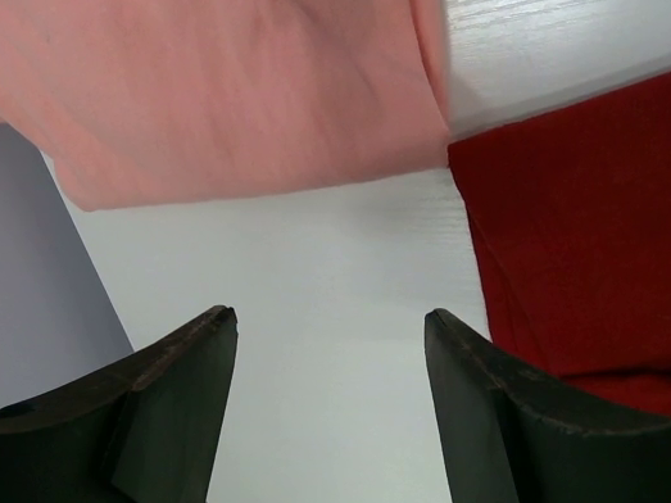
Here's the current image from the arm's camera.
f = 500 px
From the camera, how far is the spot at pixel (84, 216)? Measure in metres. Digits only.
0.299
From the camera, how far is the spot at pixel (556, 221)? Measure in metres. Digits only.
0.164
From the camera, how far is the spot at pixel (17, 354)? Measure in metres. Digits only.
0.311
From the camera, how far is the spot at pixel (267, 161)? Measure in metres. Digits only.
0.176
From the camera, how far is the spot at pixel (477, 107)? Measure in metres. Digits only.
0.169
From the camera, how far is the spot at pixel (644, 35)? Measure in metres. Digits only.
0.139
